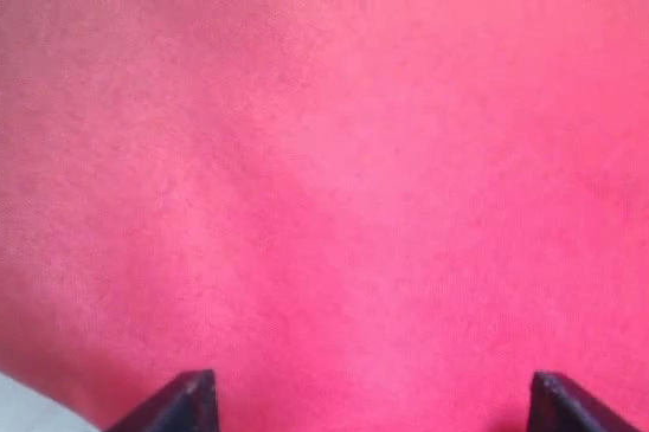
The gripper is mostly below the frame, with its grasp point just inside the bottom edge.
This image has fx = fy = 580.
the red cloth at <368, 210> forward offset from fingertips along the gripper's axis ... 26 mm.
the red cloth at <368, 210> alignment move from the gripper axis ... 2 mm left, 36 mm up.
